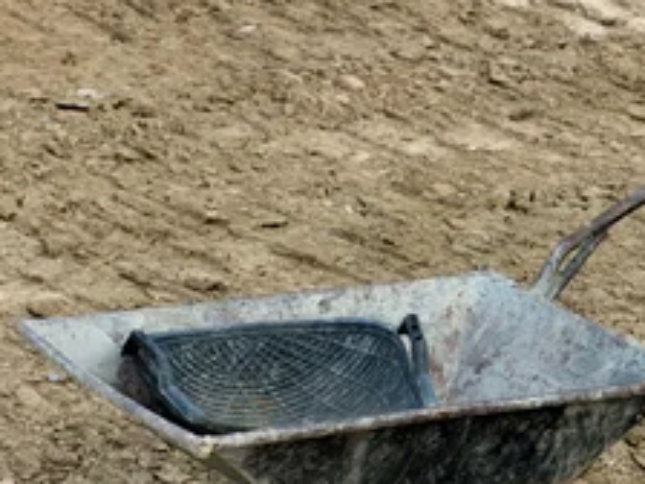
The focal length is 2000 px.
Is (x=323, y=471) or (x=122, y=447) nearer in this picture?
(x=323, y=471)

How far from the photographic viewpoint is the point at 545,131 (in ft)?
25.7

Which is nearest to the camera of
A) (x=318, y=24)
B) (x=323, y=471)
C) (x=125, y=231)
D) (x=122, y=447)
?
(x=323, y=471)

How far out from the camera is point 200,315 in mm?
4703

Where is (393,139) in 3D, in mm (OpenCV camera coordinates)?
(270, -389, 7686)

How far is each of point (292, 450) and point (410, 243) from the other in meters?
2.93

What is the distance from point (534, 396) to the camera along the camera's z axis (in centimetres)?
451

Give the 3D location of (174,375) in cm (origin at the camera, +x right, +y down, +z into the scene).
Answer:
(-34, 30, 453)

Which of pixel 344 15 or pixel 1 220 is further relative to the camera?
pixel 344 15

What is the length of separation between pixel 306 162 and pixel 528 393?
2717mm

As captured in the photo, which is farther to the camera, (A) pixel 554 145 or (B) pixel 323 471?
(A) pixel 554 145

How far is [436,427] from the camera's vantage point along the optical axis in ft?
13.6

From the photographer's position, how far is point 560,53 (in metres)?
8.58

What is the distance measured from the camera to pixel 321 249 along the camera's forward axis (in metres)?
6.81

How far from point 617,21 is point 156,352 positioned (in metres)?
4.90

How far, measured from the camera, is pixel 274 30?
855 centimetres

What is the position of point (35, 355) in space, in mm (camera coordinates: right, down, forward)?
(-862, 342, 6018)

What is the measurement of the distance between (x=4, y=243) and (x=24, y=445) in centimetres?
133

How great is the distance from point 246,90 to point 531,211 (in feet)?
4.61

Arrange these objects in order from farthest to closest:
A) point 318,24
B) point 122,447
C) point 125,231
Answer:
point 318,24 → point 125,231 → point 122,447

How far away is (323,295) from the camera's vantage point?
190 inches

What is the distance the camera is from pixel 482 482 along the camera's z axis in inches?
171

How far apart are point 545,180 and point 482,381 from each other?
256cm
